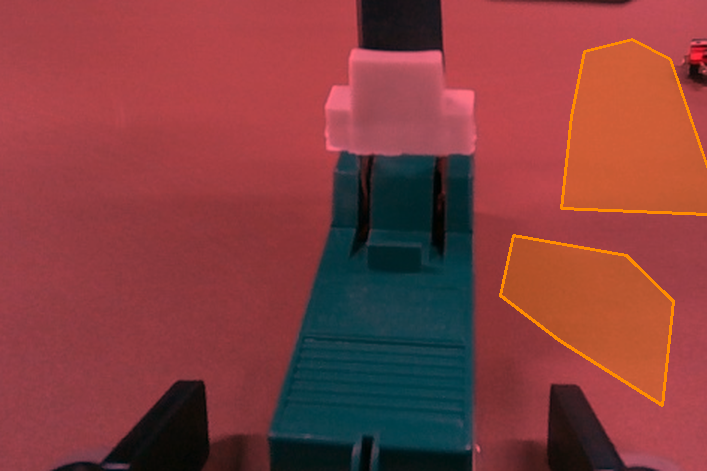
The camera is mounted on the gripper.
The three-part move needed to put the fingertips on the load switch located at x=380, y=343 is 2 mm right, 31 mm up and 25 mm back.
